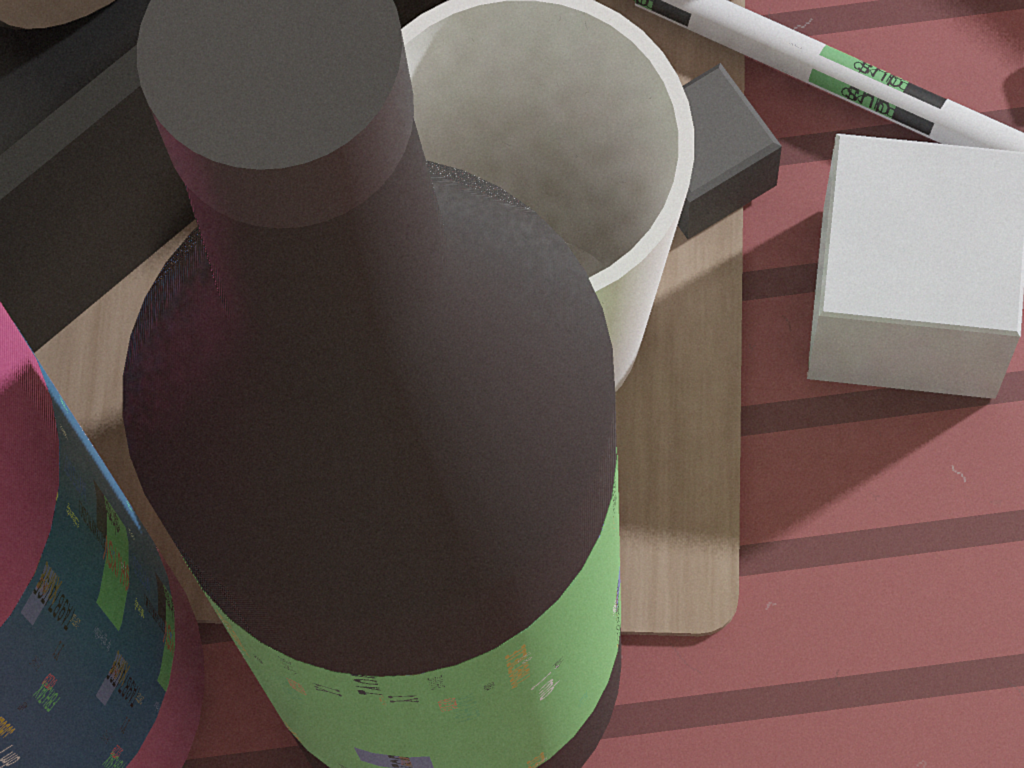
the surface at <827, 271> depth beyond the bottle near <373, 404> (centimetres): 20.6
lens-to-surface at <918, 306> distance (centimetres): 56.0
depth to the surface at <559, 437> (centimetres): 38.8
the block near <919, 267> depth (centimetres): 56.3
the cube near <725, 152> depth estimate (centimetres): 59.0
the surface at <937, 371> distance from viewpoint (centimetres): 58.5
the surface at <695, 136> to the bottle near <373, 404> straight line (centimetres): 24.9
